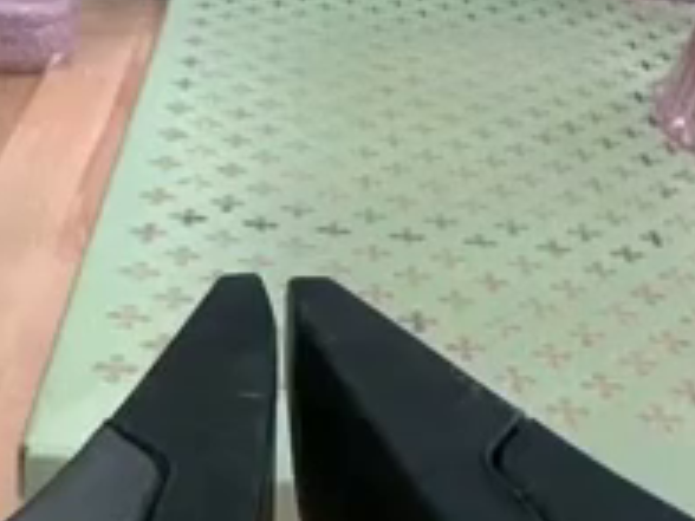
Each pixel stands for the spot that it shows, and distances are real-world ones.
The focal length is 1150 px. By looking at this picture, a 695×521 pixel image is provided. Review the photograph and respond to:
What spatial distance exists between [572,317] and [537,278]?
0.014 m

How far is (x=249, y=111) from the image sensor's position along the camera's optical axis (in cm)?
30.5

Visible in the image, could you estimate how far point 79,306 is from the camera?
0.728 ft

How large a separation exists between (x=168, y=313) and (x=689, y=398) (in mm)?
97

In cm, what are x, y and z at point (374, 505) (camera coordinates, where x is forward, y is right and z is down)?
(8.1, 0.1, 1.6)

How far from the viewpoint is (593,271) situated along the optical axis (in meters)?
0.256

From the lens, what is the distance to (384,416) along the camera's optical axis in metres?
0.080

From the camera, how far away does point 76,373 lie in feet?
0.673

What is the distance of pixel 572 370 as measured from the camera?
225 millimetres

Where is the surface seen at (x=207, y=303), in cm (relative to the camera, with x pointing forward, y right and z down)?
(9.9, -1.2, 0.4)

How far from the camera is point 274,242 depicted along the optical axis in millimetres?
251

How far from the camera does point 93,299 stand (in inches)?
8.85

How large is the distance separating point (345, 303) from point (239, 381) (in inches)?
0.78

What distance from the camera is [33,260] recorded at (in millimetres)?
480

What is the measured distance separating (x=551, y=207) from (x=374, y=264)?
0.170 feet

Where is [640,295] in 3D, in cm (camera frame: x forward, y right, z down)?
(25.0, 5.9, 0.7)

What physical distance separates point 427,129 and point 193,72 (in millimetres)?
68
